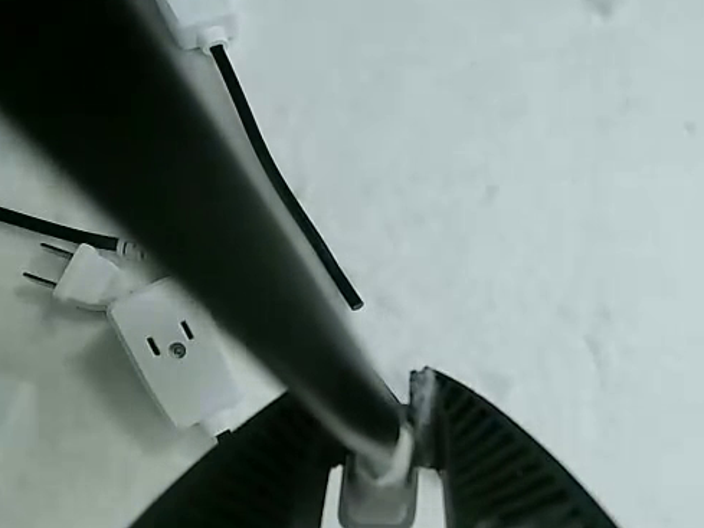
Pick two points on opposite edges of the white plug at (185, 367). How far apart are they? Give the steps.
Physical span ≈ 4.9 cm
Edge pixels: (144, 289), (212, 417)
Apparent span = √((212 - 144)² + (417 - 289)²) = 145 px
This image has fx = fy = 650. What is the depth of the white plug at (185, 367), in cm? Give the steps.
Depth = focal length × physical span / apparent span = 650 × 4.9 / 145 = 22.0 cm
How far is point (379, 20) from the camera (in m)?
0.306
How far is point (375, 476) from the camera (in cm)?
12.0
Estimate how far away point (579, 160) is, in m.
0.297
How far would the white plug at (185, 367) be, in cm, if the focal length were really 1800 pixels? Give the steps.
Depth = focal length × physical span / apparent span = 1800 × 4.9 / 145 = 60.8 cm
